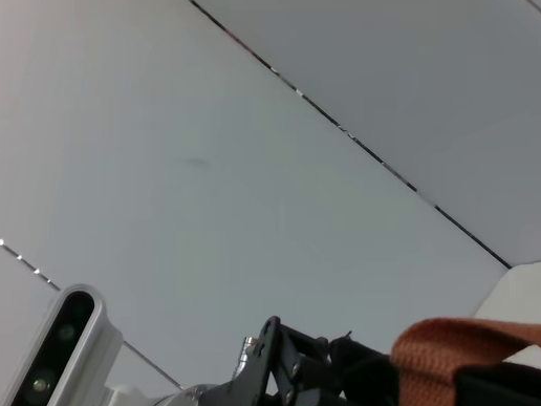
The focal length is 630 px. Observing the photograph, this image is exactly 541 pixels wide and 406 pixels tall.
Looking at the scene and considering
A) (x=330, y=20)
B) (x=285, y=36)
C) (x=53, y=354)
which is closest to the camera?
(x=53, y=354)

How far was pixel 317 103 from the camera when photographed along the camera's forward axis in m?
0.88

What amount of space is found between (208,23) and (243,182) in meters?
0.23

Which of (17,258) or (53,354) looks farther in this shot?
(17,258)

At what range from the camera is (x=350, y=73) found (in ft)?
2.49

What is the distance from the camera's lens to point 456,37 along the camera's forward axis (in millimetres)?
579

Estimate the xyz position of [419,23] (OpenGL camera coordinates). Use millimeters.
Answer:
(139, 167, -599)

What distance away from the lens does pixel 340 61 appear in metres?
0.75

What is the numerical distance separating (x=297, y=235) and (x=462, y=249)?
0.23 m

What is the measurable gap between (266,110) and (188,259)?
0.23 meters

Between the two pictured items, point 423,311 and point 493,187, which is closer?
point 493,187

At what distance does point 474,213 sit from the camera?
825 mm

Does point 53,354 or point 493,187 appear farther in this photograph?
point 493,187

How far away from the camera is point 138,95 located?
853 mm

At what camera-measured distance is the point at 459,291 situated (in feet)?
2.86

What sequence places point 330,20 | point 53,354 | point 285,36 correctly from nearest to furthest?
point 53,354 → point 330,20 → point 285,36

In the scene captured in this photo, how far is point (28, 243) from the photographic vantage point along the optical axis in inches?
31.57

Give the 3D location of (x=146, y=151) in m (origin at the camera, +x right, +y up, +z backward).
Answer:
(-0.164, 0.068, -0.843)

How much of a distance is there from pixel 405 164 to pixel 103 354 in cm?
57.2

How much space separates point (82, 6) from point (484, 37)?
546mm

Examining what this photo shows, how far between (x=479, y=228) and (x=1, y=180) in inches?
24.49

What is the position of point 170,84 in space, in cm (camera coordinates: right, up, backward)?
(-13.5, 16.0, -86.1)

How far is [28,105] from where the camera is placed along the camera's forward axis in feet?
2.72
